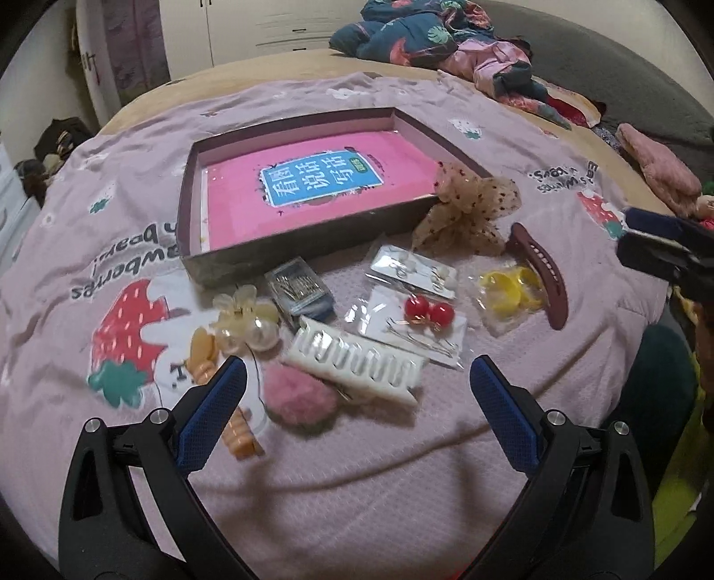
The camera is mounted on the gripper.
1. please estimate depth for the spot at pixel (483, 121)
427 mm
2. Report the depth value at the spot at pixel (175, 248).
218 mm
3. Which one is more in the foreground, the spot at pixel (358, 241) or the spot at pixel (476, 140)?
the spot at pixel (358, 241)
